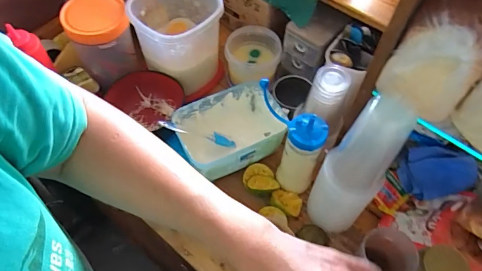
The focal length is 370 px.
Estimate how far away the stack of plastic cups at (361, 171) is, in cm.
56.9
